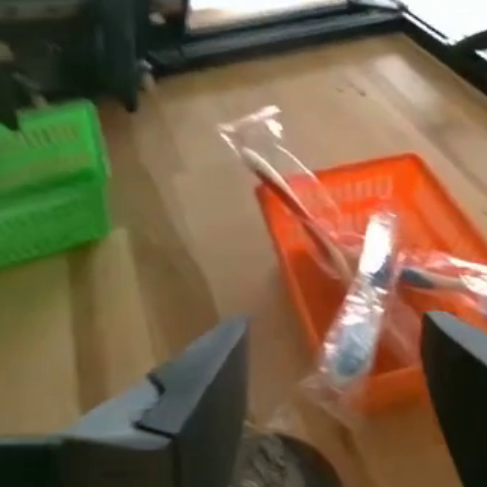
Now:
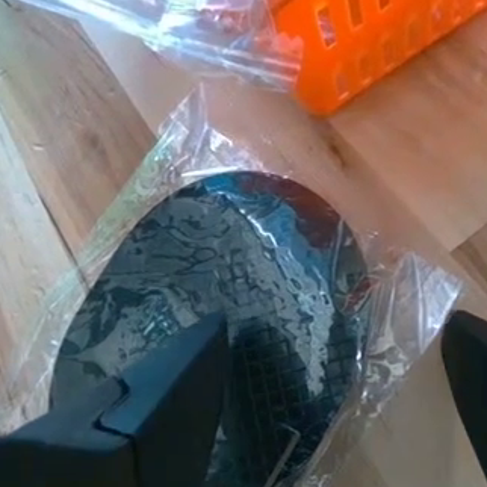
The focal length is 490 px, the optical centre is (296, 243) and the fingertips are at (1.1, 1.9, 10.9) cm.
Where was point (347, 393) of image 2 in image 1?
out of view
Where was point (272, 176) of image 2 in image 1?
[306, 442]
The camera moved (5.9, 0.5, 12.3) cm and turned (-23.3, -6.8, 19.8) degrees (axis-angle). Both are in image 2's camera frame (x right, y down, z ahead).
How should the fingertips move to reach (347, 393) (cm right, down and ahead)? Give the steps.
Same point in image 1: out of view, so can't triangulate
Depth by eye ≈ 10.2 cm
Right of the camera = (x − centre x) × depth / focal length = (347 − 296) × 10.2 / 490 = 1.1 cm
Down from the camera = (y − centre y) × depth / focal length = (393 − 243) × 10.2 / 490 = 3.1 cm
From the fingertips = (right, down, depth) − fingertips = (1.1, 3.1, 10.2) − (1.1, 1.9, 10.9) = (0.0, 1.2, -0.7) cm
Between the fingers? yes
